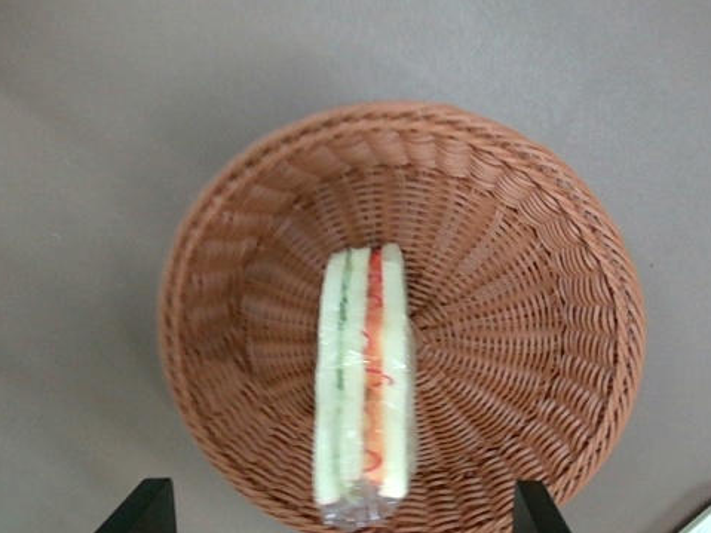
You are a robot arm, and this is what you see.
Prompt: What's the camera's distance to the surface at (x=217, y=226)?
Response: It's 0.349m away.

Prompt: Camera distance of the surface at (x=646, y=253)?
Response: The camera is 0.360m from the surface at (x=646, y=253).

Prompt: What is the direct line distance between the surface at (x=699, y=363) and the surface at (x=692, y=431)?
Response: Approximately 0.053m.

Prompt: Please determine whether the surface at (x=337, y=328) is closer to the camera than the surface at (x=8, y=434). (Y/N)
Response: Y

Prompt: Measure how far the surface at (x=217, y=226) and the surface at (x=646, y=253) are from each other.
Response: Roughly 0.269m.

